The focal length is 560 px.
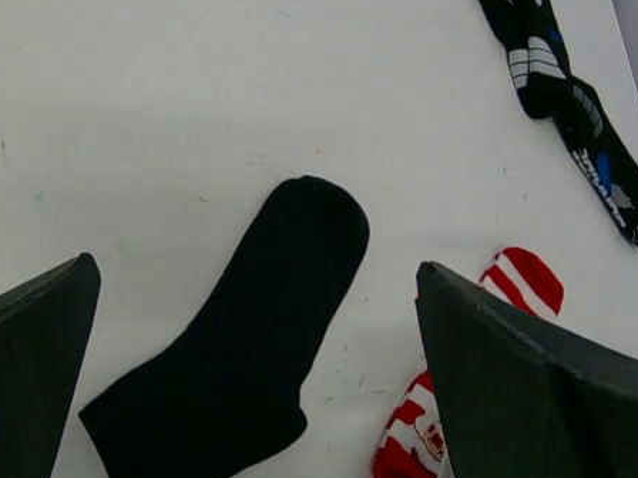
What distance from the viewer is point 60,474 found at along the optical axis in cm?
29.8

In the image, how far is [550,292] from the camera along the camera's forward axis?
0.527m

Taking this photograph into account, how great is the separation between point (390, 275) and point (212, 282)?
15.0 centimetres

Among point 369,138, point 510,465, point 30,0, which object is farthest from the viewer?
point 369,138

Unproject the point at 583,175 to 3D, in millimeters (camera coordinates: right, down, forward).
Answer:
(286, -70, 621)

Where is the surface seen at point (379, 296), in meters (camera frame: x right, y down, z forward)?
(0.046, 0.044, 0.438)

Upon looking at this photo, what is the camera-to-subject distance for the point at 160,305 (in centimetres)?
34.6

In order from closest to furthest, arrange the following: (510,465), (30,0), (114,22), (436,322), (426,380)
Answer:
1. (510,465)
2. (436,322)
3. (30,0)
4. (114,22)
5. (426,380)

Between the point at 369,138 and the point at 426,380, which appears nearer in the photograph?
the point at 426,380

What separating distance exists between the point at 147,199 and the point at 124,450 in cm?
15.1

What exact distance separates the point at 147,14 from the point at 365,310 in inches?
10.64

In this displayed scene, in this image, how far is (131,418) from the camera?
316 mm

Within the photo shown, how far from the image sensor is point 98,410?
0.309 meters

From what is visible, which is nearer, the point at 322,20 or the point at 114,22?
the point at 114,22

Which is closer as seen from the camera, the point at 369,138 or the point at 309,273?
the point at 309,273

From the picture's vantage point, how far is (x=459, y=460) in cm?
12.0

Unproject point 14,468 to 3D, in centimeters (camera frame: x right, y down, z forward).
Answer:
(-5.8, 4.4, 10.3)

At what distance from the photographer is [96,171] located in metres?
0.341

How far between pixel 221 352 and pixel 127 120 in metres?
0.164

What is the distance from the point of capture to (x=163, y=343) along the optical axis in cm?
34.2

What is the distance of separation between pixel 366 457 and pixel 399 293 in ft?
0.405

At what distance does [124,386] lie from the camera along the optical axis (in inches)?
12.56

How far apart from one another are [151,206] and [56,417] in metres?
0.247
